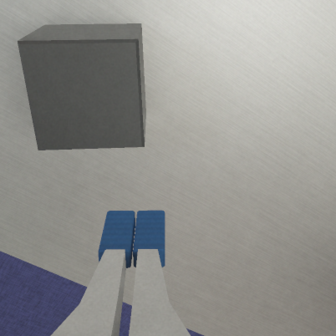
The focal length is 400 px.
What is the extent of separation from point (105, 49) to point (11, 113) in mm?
104

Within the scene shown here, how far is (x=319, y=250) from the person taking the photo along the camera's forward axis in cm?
32.8

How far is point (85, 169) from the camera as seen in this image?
0.288m

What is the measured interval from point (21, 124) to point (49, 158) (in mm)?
29

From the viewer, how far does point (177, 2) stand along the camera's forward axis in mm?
239

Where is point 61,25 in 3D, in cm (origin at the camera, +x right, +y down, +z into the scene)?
(-6.2, -8.3, 23.8)

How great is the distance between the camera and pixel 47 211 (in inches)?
11.92

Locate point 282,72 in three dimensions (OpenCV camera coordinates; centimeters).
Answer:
(7.5, -6.2, 26.0)

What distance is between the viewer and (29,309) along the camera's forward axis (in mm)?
1627

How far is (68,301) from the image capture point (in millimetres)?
1616

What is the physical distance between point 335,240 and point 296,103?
128 millimetres

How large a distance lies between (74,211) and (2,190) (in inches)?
2.07

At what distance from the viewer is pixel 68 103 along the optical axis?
0.678ft

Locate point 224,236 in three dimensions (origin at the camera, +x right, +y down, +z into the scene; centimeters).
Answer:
(4.5, 5.5, 31.9)

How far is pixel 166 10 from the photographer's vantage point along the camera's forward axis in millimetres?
241

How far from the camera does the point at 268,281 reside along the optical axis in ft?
1.122
